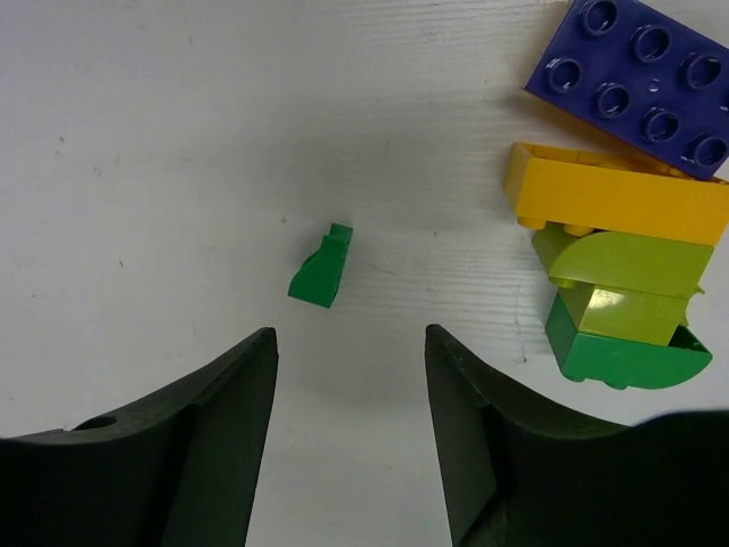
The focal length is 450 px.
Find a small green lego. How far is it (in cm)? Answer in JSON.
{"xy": [314, 284], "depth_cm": 18.1}
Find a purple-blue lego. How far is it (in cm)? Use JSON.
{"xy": [623, 67], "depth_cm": 12.3}
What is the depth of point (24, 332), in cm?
24.4
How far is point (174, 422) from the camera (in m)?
0.07
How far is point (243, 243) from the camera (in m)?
0.20
